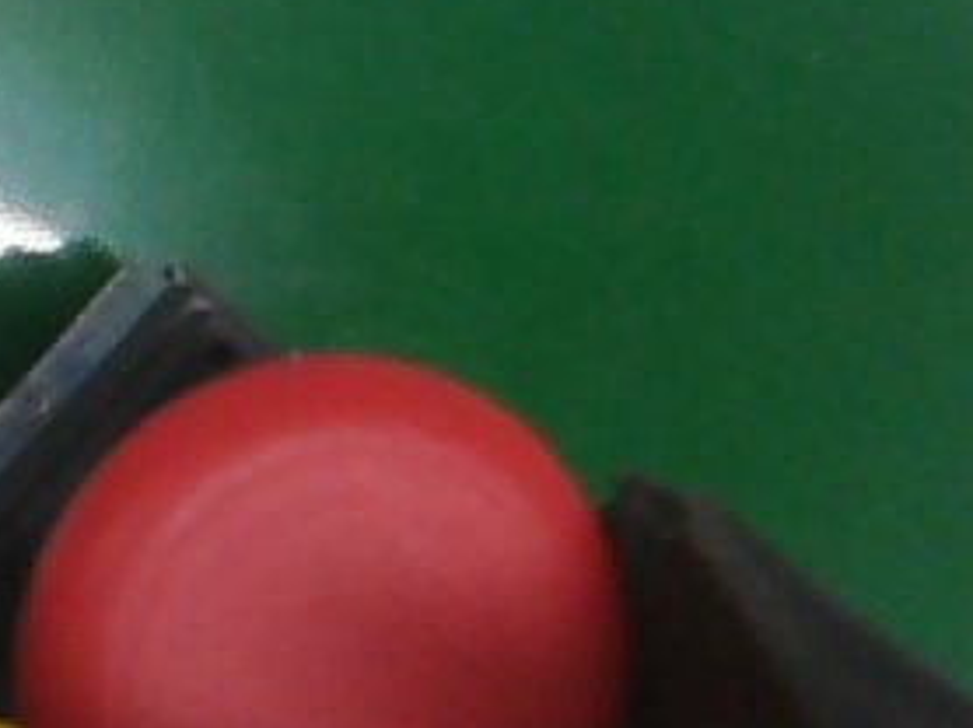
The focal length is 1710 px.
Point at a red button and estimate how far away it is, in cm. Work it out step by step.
Pixel: (327, 628)
Endpoints: (19, 672), (624, 672)
Size in the image = 624 − 19 = 605 px
Actual size ≈ 4.0 cm
Distance from the camera = focal length × actual size ÷ size in the image = 1710 × 4.0 ÷ 605 = 11.3 cm
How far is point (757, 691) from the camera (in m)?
0.095
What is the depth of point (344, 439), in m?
0.110
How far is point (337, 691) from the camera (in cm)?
10.7
